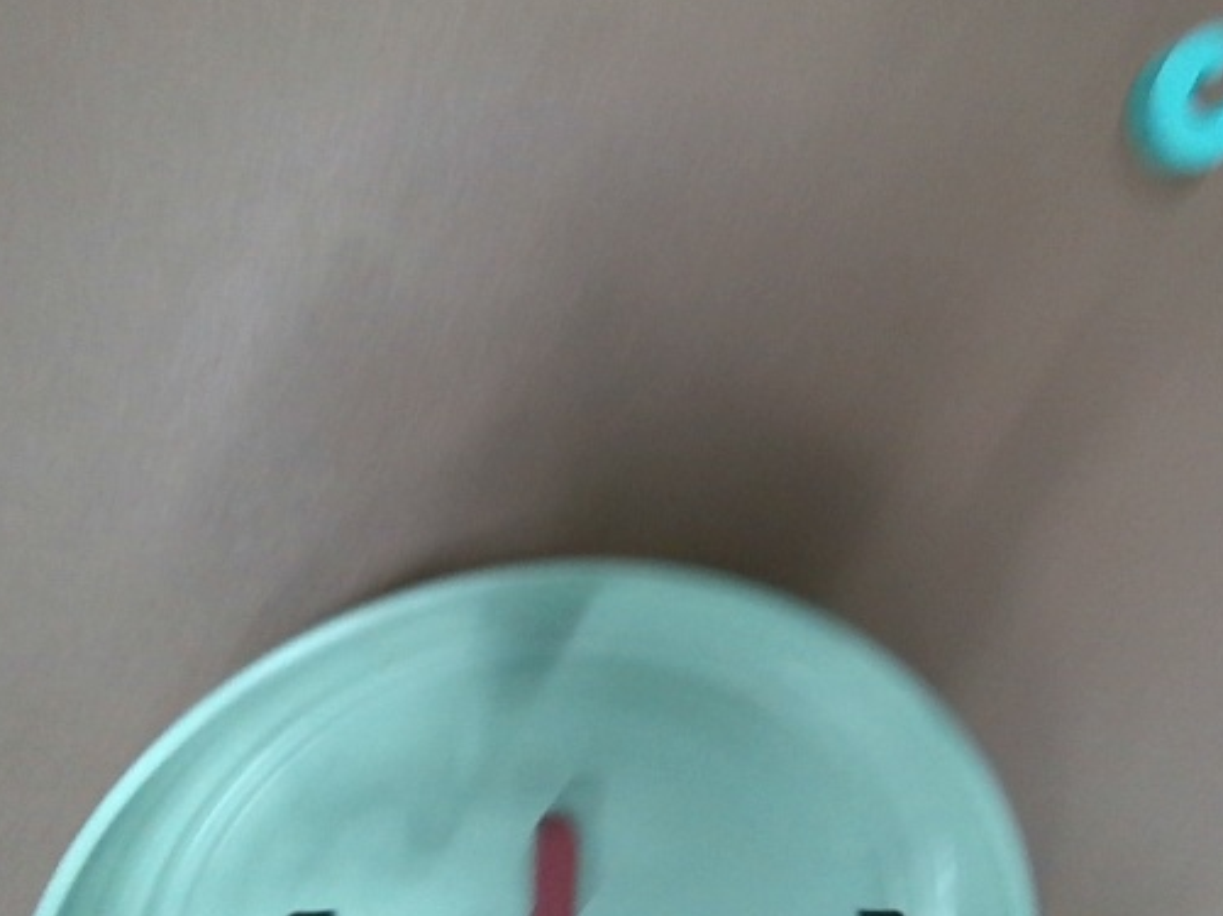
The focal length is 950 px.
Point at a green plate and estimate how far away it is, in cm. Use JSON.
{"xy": [762, 782], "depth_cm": 19.8}
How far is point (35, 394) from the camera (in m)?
0.165
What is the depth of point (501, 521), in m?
0.186
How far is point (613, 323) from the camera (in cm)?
18.3
